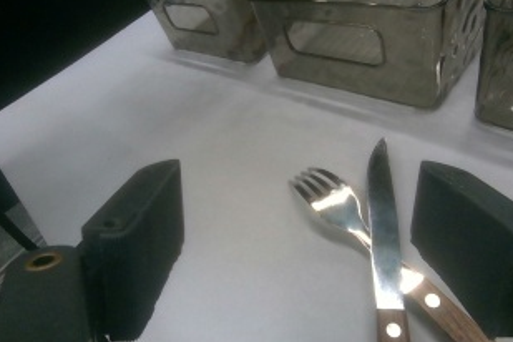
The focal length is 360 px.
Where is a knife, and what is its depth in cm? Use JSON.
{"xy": [394, 332], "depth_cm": 15.3}
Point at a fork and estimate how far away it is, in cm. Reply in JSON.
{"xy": [326, 191], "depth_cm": 21.4}
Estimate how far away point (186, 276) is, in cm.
21.9
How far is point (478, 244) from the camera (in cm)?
7.7
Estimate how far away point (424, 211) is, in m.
0.097
